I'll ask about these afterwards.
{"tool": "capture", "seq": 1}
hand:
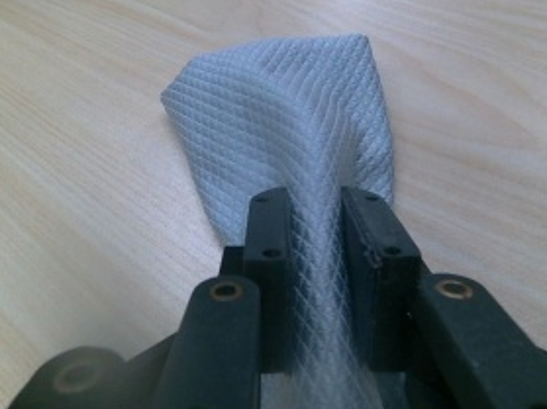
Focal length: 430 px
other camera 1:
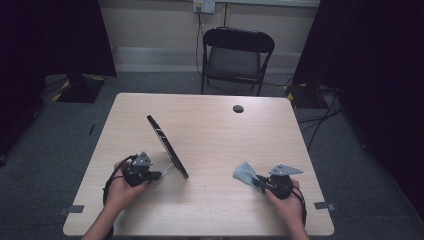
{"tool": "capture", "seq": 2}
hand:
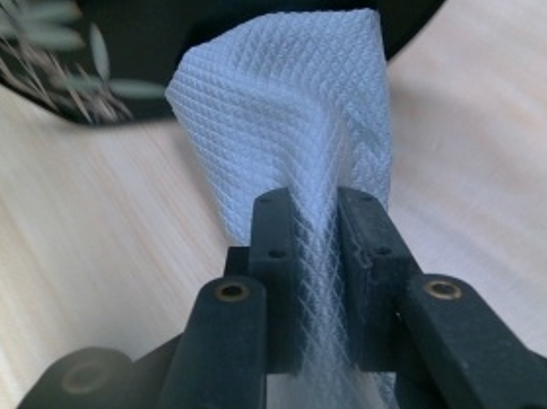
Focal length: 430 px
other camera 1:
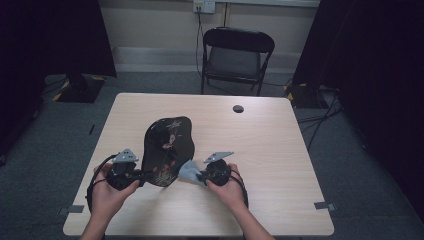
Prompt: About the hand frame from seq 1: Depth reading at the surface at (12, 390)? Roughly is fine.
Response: The depth is 4 in.

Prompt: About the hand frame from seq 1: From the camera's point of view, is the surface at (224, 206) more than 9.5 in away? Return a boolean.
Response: False

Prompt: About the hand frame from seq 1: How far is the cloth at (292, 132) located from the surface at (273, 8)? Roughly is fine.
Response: Close to 4 in.

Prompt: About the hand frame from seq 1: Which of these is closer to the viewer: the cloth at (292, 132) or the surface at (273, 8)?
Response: That would be the cloth at (292, 132).

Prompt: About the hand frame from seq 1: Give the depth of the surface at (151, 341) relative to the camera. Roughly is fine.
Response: Approximately 4 in.

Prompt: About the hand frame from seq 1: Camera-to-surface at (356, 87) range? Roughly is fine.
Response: Close to 4 in.

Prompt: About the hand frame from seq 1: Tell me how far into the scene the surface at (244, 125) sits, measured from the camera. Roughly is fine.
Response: Close to 4 in.

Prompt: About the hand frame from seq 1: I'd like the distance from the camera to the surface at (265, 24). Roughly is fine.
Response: Close to 7 in.

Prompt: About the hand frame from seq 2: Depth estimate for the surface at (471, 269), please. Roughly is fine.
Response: That's 5 in.

